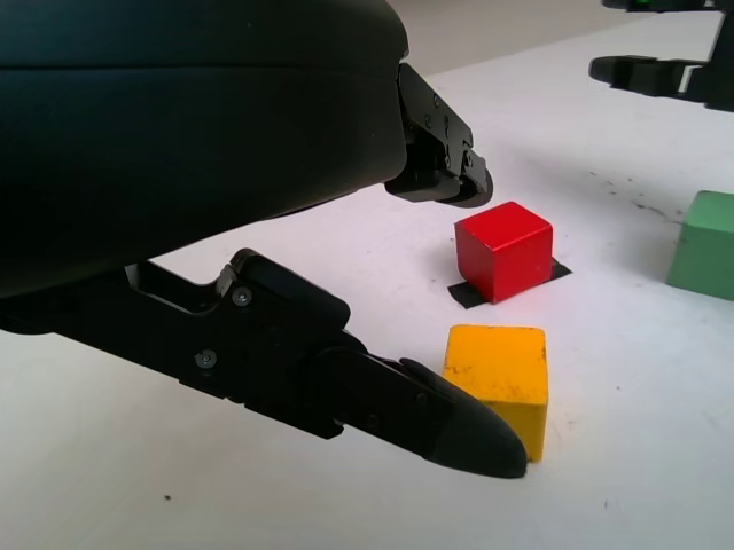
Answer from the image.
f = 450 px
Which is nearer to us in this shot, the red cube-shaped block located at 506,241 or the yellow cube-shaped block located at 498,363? The yellow cube-shaped block
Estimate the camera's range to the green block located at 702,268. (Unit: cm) 27.3 centimetres
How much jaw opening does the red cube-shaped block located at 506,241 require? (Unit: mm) 67 millimetres
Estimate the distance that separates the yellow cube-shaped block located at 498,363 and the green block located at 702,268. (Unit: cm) 16.6 centimetres
